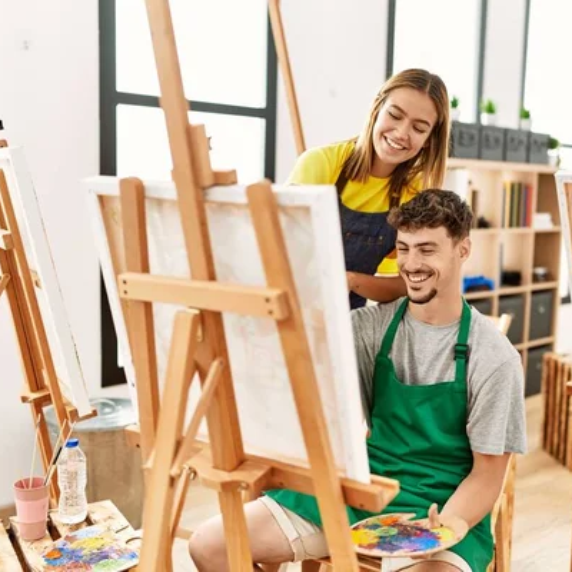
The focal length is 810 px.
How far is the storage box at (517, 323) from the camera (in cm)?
466.8
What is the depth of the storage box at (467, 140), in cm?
423.8
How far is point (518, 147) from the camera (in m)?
4.617
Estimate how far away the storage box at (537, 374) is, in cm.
486.7
